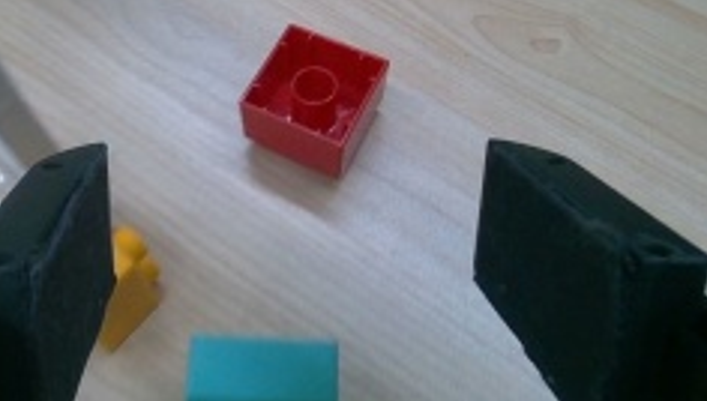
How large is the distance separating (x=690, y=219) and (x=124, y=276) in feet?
0.495

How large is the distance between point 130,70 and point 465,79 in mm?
107

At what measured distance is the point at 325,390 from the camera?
13.7 cm

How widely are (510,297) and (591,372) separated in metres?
0.019

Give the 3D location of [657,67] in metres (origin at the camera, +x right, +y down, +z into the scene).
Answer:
(0.092, -0.042, 0.216)

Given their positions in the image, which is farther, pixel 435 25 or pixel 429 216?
pixel 435 25

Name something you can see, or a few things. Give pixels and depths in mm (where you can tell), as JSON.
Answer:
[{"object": "red brick", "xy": [316, 97], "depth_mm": 190}, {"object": "yellow block", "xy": [127, 285]}]

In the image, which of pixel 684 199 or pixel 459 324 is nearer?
pixel 459 324

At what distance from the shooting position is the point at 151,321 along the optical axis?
6.70 inches

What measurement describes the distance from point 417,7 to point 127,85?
10.0 centimetres

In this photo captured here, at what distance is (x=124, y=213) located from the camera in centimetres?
18.2

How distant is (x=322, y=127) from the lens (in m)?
0.185

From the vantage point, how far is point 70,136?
19.1cm

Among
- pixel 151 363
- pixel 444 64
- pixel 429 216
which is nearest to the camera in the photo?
pixel 151 363

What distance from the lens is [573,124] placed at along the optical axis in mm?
205

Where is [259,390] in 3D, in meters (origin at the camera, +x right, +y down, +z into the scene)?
(-0.020, 0.039, 0.135)

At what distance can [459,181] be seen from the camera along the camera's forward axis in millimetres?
195

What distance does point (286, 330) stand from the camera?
173mm
